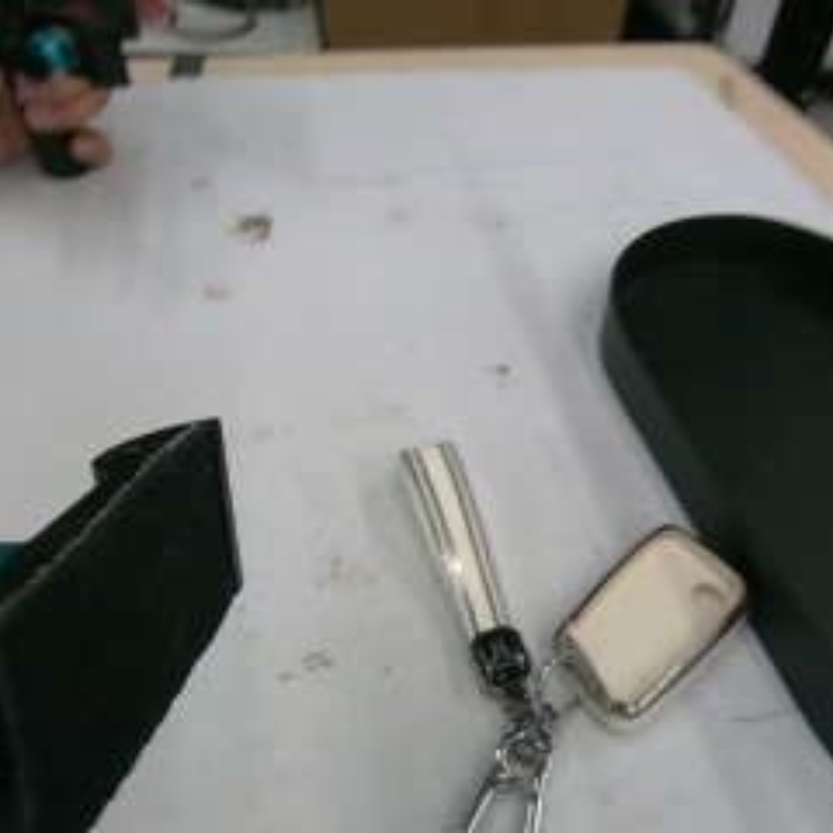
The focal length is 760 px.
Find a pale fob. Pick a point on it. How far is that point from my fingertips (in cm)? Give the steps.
Where the fingertips would meet: at (569, 459), depth ≈ 11.2 cm
Pale fob: at (661, 612), depth ≈ 23.5 cm
Forward = object depth − fingertip depth = 23.5 − 11.2 = 12.3 cm
Right of the fingertips ≈ 3.8 cm
Down from the fingertips ≈ 5.5 cm
Straight-line distance = √(forward² + right² + down²) = √(12.3² + 3.8² + 5.5²) = 14.0 cm
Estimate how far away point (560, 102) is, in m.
0.52
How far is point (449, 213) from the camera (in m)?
0.41
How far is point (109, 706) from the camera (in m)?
0.07
